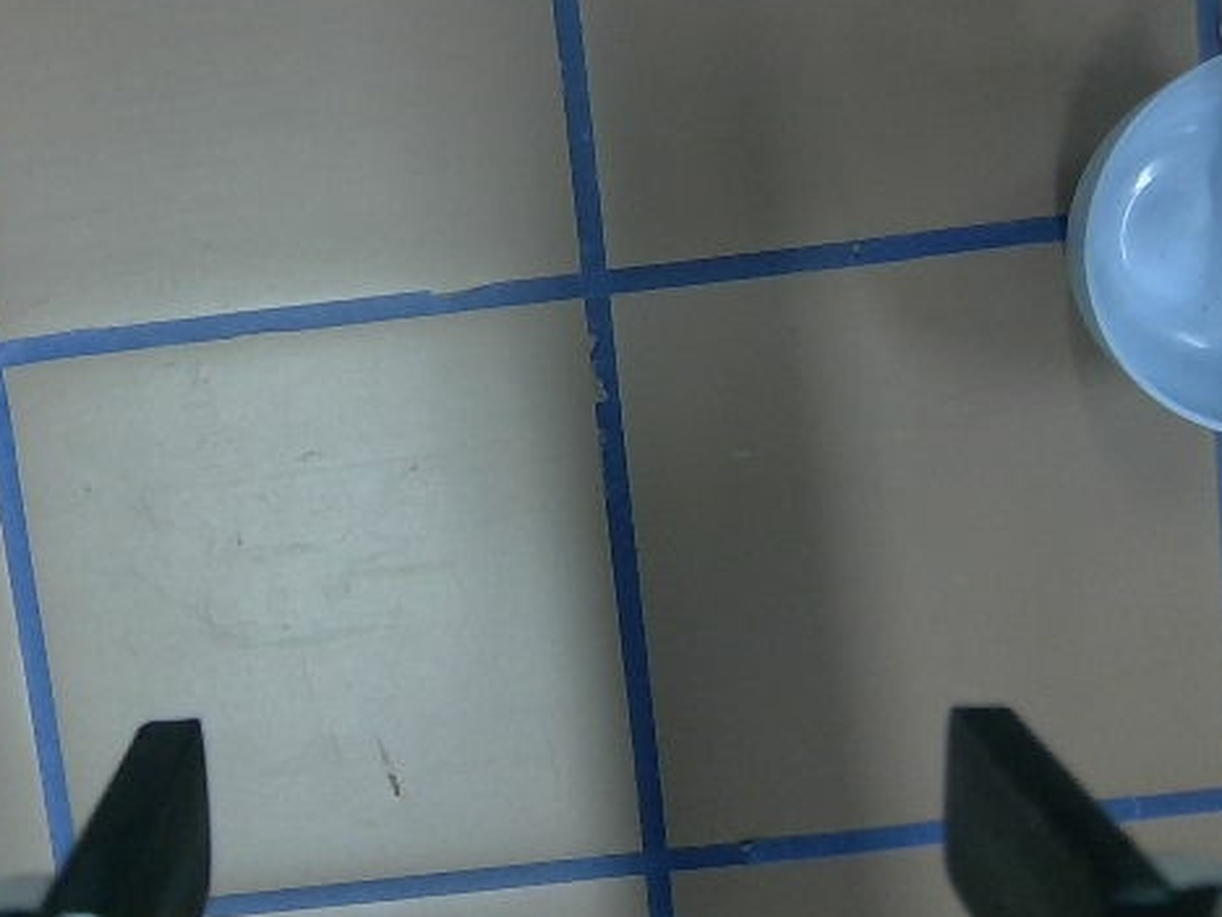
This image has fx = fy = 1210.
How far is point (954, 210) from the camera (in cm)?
47.5
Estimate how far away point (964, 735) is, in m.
0.140
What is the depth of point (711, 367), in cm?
47.9
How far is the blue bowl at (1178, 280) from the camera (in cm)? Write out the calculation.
Actual span ≈ 12.6 cm
Opposite edges: (1185, 77), (1185, 416)
Span in pixels = 416 − 77 = 339 px
Depth = focal length × actual span ÷ span in pixels = 1210 × 12.6 ÷ 339 = 45.0 cm
